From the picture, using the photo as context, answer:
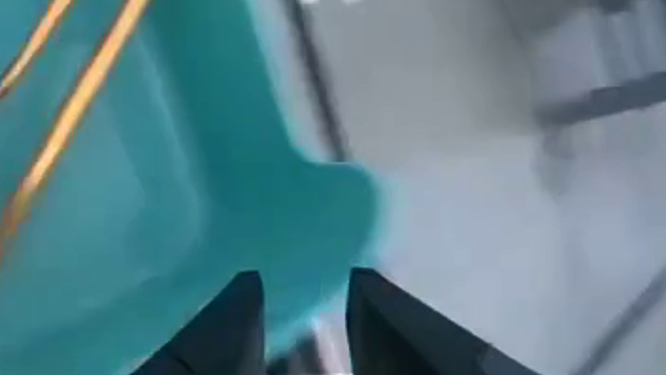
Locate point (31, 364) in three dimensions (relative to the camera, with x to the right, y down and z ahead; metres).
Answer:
(-0.088, 0.052, 0.167)

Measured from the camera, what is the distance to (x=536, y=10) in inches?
102.31

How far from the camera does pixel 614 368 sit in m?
2.681

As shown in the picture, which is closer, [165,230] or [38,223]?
[38,223]

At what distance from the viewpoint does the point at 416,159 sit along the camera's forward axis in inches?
72.85

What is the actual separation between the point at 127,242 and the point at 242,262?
0.137 ft

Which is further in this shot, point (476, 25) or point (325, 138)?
point (476, 25)

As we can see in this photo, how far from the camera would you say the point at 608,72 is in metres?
2.559

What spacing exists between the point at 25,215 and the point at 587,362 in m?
2.643

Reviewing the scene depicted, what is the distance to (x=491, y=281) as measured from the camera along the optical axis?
206.7cm

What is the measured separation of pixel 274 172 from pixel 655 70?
2.497 m

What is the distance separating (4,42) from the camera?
186 millimetres

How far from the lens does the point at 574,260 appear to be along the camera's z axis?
2.557 meters

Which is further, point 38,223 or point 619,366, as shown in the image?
point 619,366

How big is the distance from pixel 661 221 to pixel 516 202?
1531mm

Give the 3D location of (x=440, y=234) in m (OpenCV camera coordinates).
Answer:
(0.313, 0.142, 1.895)

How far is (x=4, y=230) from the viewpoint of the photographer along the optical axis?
171mm
